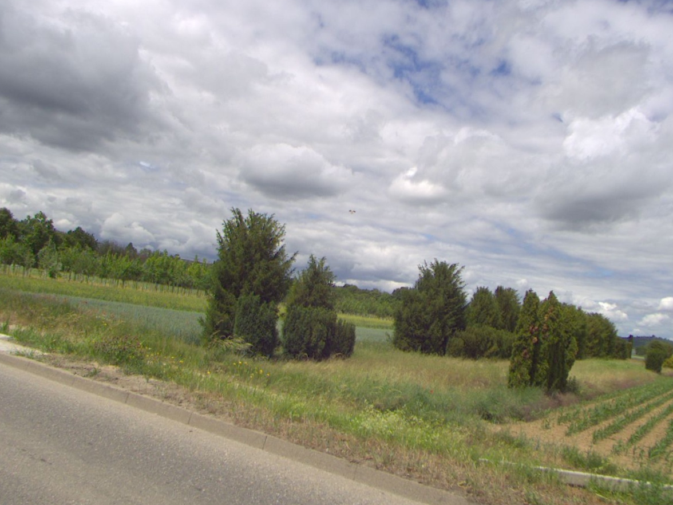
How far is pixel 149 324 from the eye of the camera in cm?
2175

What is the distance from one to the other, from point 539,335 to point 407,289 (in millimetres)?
10552

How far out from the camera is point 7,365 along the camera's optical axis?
7554 millimetres

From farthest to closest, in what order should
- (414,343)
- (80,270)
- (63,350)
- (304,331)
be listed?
(80,270) → (414,343) → (304,331) → (63,350)

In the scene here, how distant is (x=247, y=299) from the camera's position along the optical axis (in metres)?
19.0

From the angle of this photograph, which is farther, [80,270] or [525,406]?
[80,270]

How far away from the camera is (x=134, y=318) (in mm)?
22115

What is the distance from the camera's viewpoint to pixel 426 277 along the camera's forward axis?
33404mm

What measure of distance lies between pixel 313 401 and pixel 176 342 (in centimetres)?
578

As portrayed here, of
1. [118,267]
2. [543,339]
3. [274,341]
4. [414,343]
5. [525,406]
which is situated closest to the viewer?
[525,406]

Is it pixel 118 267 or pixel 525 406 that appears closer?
pixel 525 406

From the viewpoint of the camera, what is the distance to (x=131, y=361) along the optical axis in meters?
7.68

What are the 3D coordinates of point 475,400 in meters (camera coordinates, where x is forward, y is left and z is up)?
(15.70, -3.94, -4.03)

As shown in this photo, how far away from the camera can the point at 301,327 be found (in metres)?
20.5

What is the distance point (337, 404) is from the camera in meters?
13.8

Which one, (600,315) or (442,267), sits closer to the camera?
(442,267)

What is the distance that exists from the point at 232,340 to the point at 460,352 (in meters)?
16.2

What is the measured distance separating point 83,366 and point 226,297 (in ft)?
42.3

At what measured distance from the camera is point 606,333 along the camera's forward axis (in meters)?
69.5

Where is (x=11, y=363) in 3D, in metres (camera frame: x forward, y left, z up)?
(7.57, 4.38, -1.44)

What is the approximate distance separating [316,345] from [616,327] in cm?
6927

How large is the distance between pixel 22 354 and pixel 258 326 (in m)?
10.9

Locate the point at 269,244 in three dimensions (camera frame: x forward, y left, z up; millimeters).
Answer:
(21938, 2572, 268)
